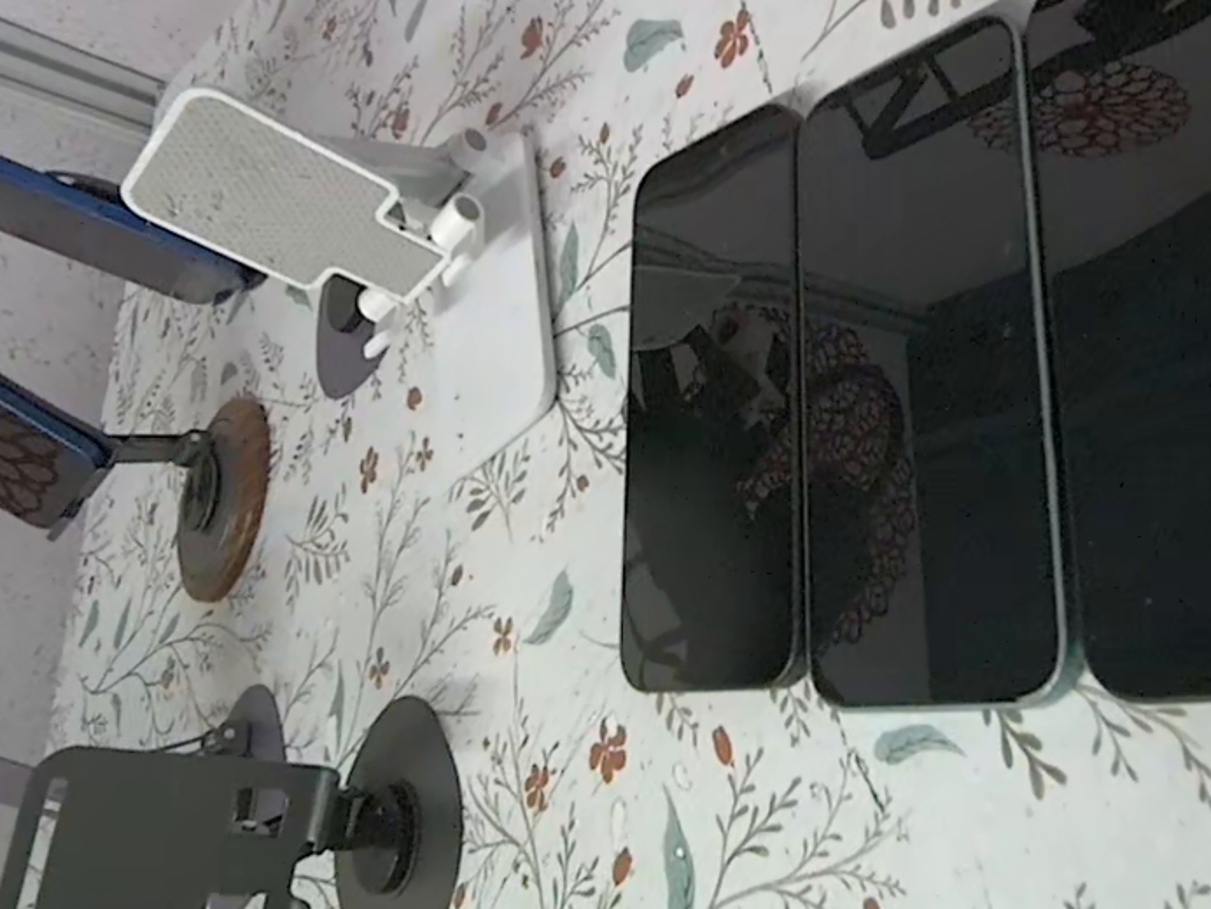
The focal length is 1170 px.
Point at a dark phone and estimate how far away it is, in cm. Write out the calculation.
Pixel: (711, 305)
Opposite edges: (709, 689), (711, 134)
Size in the image = √((711 − 709)² + (689 − 134)²) = 555 px
True size ≈ 14.7 cm
Distance = focal length × true size / size in the image = 1170 × 14.7 / 555 = 31.0 cm
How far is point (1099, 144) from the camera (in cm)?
24.8
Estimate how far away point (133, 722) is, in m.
0.614
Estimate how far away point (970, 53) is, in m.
0.280
